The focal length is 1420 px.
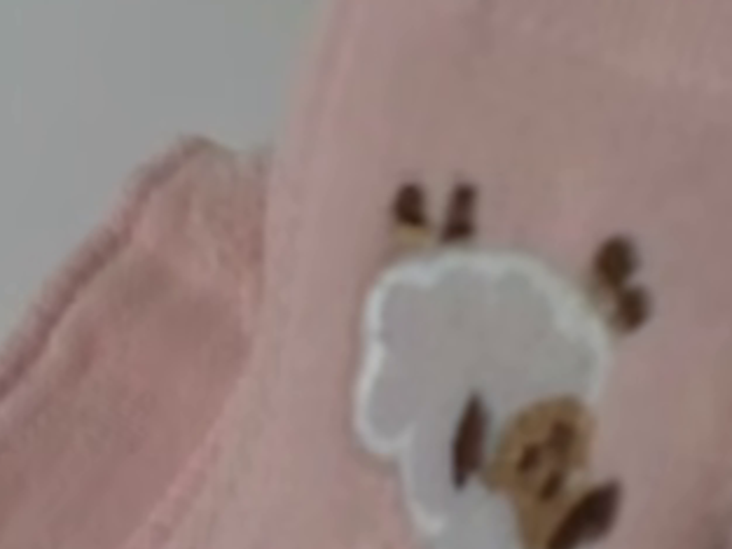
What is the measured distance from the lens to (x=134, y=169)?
0.608 feet

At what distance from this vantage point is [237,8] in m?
0.185

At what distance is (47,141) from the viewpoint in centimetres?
19.1

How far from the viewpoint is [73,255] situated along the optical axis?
0.184m

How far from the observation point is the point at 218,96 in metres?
0.184

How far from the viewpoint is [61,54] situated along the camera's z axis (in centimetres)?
19.2

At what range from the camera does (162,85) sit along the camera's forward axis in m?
0.187

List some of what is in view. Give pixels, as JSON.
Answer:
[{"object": "small sheep emblem", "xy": [485, 438]}, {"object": "pink towel", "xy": [684, 153]}]

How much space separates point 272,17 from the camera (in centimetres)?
18.4
